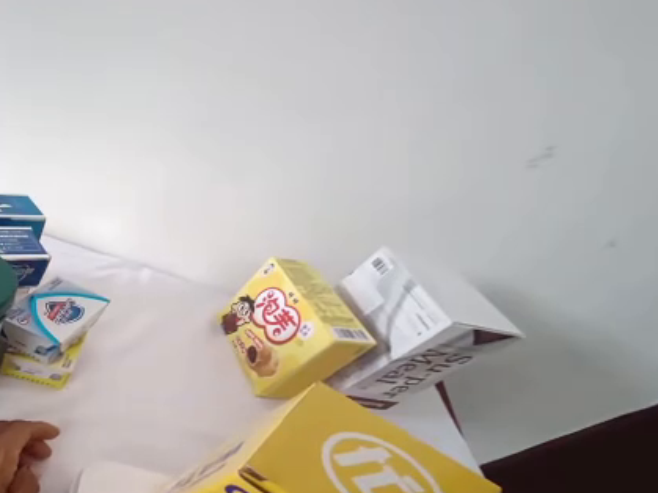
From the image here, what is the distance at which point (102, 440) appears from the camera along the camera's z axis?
34.5cm

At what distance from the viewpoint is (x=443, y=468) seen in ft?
0.848

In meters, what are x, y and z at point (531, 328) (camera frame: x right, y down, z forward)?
(0.263, 0.164, 0.938)

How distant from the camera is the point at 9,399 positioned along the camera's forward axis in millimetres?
337

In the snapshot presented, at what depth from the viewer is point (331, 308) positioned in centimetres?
52.0

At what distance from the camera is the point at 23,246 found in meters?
0.365

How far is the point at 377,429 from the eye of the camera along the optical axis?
0.852 feet

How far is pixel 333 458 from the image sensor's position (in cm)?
22.1

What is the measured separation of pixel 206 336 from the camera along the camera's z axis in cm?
55.1

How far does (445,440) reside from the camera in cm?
60.9

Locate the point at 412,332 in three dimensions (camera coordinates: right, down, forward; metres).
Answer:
(0.069, 0.097, 0.515)
